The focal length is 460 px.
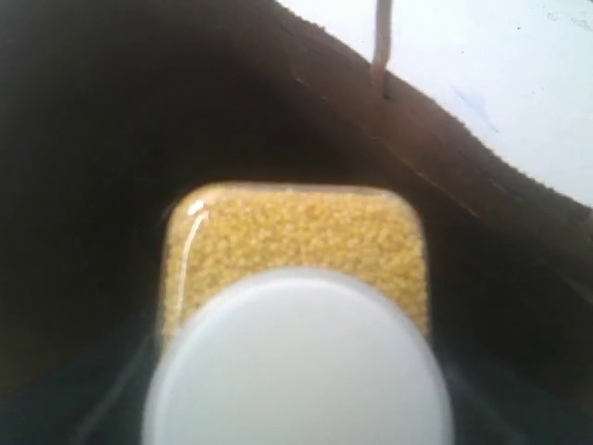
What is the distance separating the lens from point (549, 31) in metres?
0.424

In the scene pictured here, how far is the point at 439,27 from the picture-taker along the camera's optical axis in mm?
435

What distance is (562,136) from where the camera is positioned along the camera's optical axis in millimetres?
391

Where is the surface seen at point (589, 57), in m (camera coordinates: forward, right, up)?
(0.411, 0.263, 0.129)

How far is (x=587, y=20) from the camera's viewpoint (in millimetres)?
423

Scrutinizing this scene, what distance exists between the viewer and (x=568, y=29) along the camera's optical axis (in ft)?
1.387

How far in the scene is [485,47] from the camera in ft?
1.391

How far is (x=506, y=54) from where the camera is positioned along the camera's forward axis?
0.420 metres

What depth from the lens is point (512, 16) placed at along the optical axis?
0.432 metres

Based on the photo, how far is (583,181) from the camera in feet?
1.234
